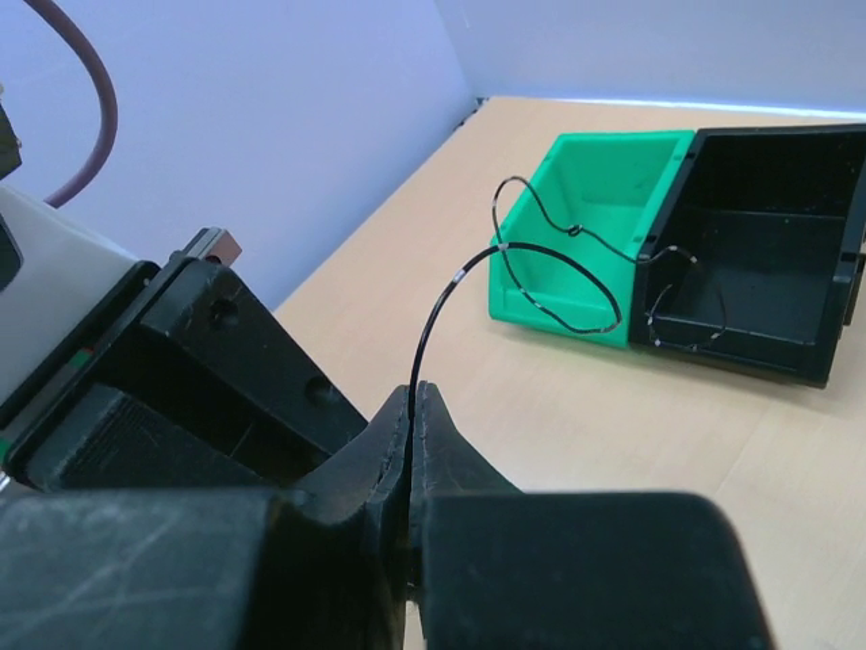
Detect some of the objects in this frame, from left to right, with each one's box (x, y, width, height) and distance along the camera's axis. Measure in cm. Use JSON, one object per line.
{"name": "green plastic bin", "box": [488, 130, 206, 218], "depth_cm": 49.6}
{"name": "black plastic bin", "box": [629, 125, 237, 262], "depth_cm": 42.6}

